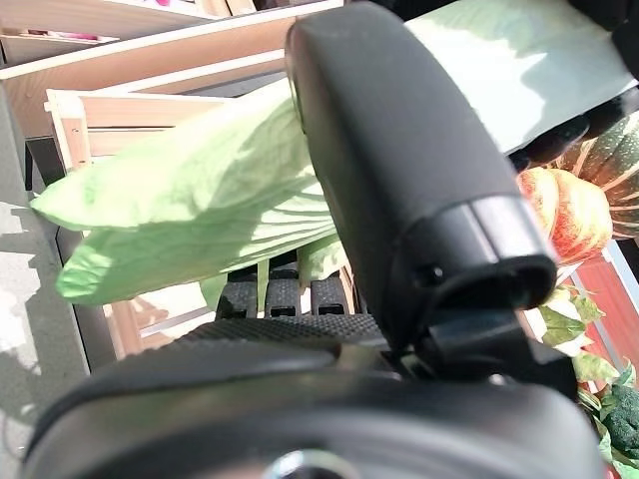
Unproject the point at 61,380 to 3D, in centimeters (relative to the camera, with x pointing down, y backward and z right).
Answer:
(29.1, -58.8, -50.4)

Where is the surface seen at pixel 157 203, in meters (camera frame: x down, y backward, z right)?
(-0.011, -0.110, -0.058)

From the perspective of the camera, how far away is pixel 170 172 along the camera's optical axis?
0.11 metres

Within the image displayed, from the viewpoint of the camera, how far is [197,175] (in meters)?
0.11

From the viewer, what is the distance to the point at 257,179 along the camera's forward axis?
0.349ft

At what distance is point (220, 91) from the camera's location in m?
0.49

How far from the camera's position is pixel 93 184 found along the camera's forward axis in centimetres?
11.1

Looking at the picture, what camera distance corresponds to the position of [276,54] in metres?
0.49

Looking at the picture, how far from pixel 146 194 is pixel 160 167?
11mm

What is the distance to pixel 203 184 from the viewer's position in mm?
108

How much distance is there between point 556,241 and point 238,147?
15.93 inches

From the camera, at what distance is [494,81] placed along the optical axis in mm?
111
